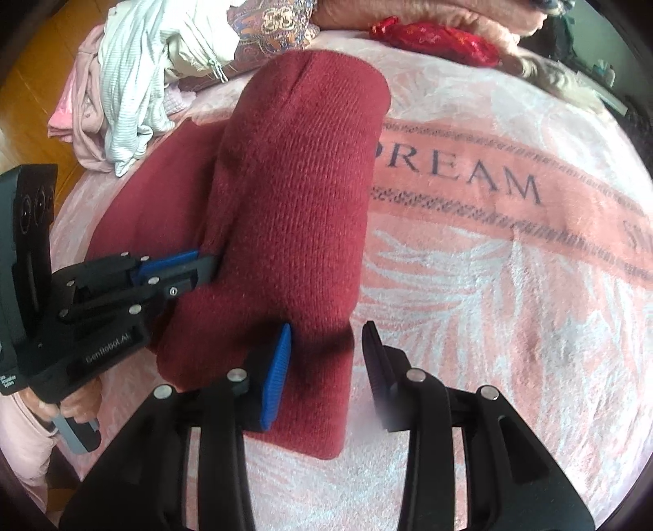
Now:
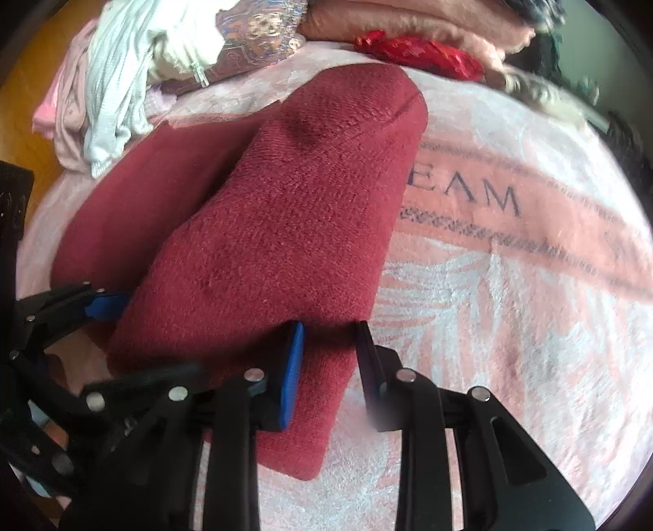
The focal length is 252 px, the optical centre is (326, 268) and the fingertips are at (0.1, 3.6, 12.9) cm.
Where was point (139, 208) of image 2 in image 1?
[173, 204]
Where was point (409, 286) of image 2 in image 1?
[437, 272]
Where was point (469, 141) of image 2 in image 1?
[490, 129]
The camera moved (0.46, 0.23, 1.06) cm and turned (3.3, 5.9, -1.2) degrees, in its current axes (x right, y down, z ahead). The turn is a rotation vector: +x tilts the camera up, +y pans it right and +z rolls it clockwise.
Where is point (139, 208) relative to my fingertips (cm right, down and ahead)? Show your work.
In image 1: (173, 204)
Lens distortion: too large to triangulate
Depth by eye ≈ 19.3 cm
Right of the camera ≈ -18.5 cm
Down from the camera ≈ -5.9 cm
Offset = (right, down, depth) - fingertips = (-18.5, -5.9, 19.3) - (0.1, 3.6, 12.9) = (-18.6, -9.5, 6.4) cm
Would closing now pinch that exact spot? no
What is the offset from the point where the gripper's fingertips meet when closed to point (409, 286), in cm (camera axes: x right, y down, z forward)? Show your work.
In image 1: (437, 272)
Lens distortion: small
With the camera's turn undone = (437, 272) rotated by (-3.3, -5.9, 1.2) degrees = (407, 288)
Disparity in x = 407 - 409 = -2 px, too small to triangulate
Depth by eye ≈ 15.8 cm
Right of the camera ≈ 5.5 cm
Down from the camera ≈ 1.2 cm
Offset = (right, down, depth) - fingertips = (5.5, 1.2, 15.8) - (0.1, 3.6, 12.9) = (5.4, -2.4, 2.9) cm
Would closing now pinch that exact spot? no
